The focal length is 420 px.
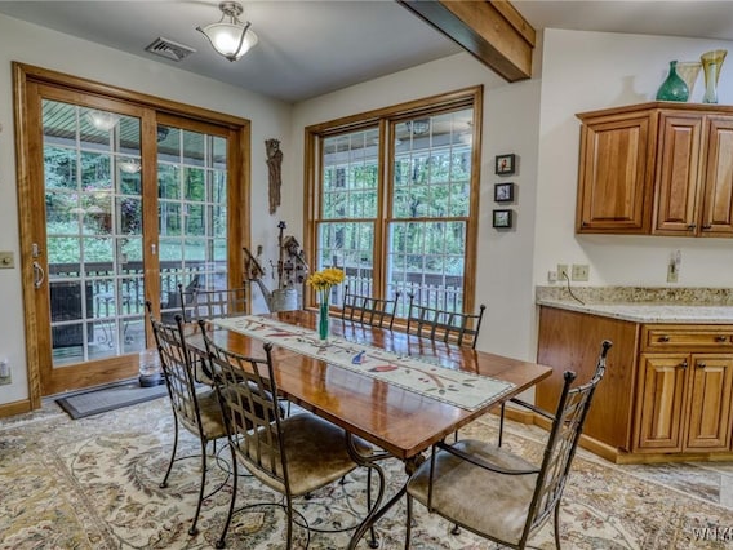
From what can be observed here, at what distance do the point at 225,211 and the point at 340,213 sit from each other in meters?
1.18

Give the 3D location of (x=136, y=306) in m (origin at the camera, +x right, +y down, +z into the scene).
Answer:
(-2.07, 0.28, 3.74)

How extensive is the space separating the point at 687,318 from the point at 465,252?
148 cm

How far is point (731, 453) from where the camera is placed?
8.67 feet

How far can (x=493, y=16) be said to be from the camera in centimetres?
249

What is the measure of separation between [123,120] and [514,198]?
3.27m

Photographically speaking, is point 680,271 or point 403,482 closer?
point 403,482

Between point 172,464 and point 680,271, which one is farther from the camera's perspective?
point 680,271

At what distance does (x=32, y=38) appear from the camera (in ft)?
9.73

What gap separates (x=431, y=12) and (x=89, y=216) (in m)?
3.02

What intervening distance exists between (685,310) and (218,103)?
415 centimetres

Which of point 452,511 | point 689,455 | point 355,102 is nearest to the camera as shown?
point 452,511

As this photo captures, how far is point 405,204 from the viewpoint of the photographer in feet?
12.7

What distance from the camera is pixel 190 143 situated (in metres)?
3.99

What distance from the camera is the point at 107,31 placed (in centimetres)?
306

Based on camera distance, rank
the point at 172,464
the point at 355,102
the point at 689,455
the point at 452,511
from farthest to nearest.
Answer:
the point at 355,102
the point at 689,455
the point at 172,464
the point at 452,511

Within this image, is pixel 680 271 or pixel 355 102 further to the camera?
pixel 355 102

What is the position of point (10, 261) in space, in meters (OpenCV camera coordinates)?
(-2.53, -0.10, 2.94)

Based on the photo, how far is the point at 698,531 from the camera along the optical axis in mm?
1984

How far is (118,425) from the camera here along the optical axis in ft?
9.41

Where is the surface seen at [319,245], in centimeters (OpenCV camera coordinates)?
(-53, -32, 468)

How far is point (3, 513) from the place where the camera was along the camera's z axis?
195 cm

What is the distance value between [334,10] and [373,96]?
48.9 inches
